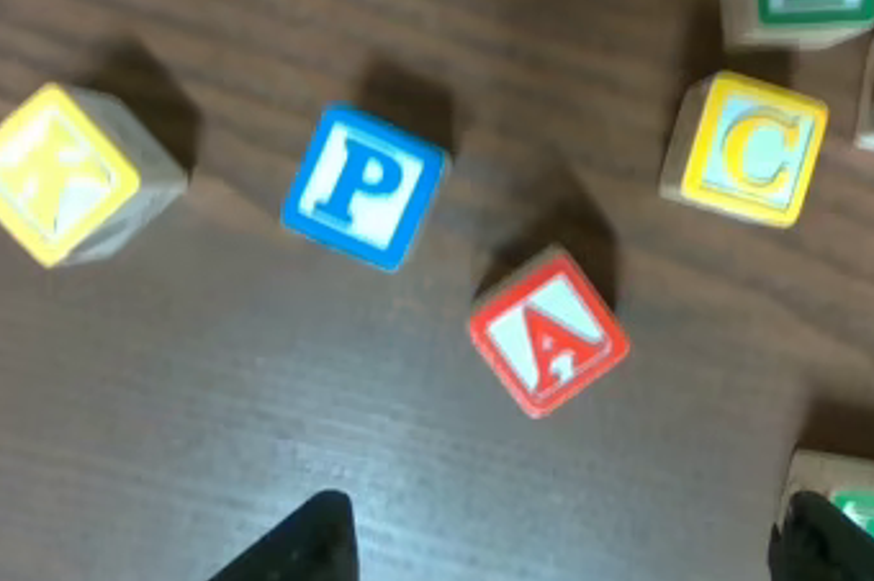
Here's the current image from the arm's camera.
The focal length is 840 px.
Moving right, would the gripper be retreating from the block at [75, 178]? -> Yes.
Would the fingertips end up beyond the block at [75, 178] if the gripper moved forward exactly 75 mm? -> No.
